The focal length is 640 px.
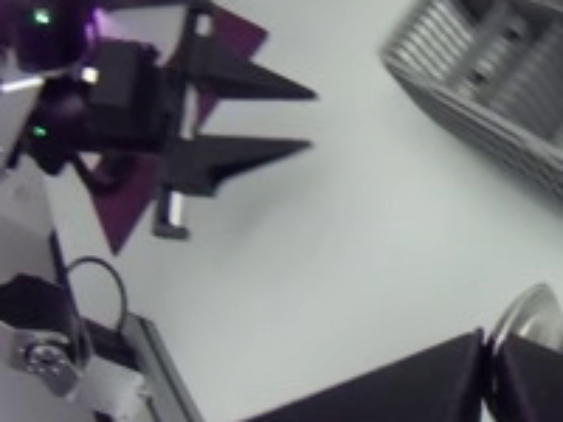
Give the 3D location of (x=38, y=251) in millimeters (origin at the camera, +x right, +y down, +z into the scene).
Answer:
(-1148, 191, 2825)

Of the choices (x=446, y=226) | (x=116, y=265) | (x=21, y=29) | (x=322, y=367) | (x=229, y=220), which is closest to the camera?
(x=21, y=29)

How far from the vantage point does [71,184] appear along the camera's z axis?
107.6 centimetres

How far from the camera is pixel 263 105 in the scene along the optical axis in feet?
2.370

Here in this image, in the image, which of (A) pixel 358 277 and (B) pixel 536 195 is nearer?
(B) pixel 536 195

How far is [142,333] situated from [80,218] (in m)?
0.390

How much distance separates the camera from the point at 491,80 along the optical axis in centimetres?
36.9

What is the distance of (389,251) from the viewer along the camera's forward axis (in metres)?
0.487

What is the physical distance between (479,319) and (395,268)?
9.0 cm

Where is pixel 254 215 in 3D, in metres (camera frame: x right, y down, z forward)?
(-0.027, 0.004, 0.636)

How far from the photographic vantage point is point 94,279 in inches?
33.42

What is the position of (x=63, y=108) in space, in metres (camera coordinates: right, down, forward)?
(-0.157, -0.067, 0.430)

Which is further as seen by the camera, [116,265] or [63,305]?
[116,265]

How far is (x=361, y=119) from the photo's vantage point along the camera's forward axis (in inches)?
22.98

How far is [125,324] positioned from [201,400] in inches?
5.24

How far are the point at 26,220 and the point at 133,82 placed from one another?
2818mm

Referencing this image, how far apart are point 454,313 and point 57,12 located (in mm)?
333

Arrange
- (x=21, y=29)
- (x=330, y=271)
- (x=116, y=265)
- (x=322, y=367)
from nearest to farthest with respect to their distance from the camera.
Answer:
(x=21, y=29) < (x=322, y=367) < (x=330, y=271) < (x=116, y=265)

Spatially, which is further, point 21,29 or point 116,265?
point 116,265

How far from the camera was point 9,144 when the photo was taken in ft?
1.466

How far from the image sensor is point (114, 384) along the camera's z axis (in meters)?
0.582

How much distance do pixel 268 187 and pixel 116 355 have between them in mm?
224

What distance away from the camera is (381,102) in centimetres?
57.5
